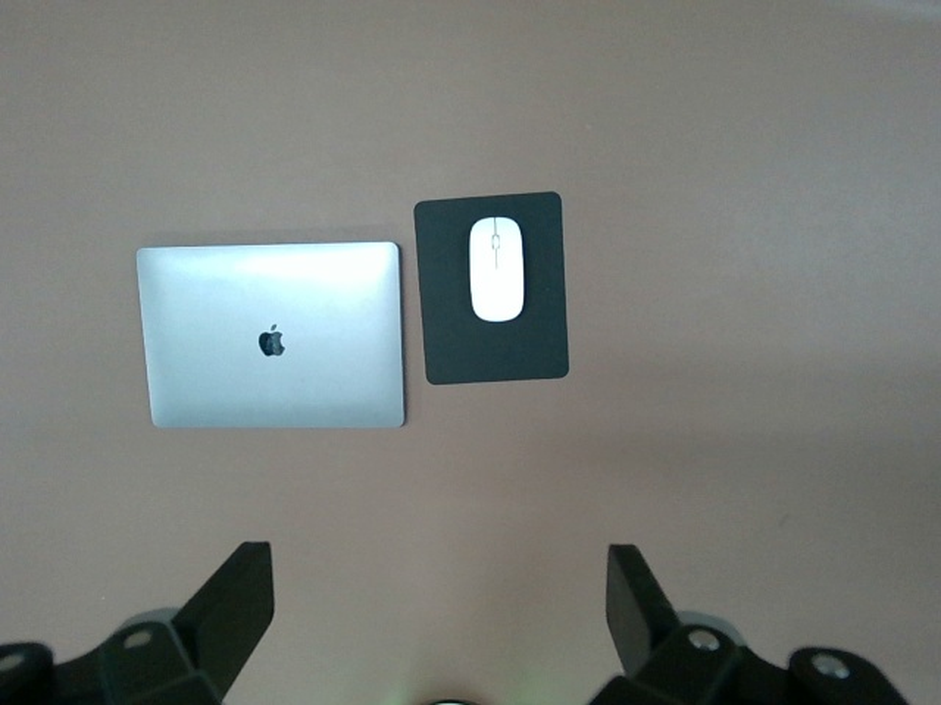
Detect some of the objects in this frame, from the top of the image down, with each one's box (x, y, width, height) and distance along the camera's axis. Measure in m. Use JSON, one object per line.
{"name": "black mouse pad", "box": [415, 192, 154, 193], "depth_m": 0.656}
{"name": "white computer mouse", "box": [469, 217, 56, 106], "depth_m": 0.624}
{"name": "silver laptop", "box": [137, 242, 267, 185], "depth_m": 0.654}

